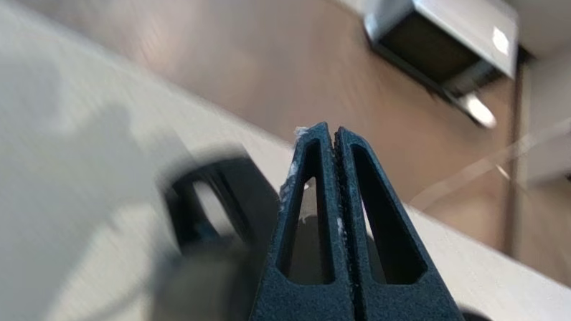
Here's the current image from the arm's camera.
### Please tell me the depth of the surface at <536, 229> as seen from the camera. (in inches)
About 73.7 in.

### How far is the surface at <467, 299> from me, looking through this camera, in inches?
About 21.8 in.

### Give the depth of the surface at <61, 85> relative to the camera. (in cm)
About 43.6 cm.

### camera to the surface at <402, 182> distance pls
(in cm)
About 165.6 cm.

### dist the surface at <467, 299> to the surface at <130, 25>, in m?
About 1.264 m.

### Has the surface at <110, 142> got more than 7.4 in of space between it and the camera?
Yes.

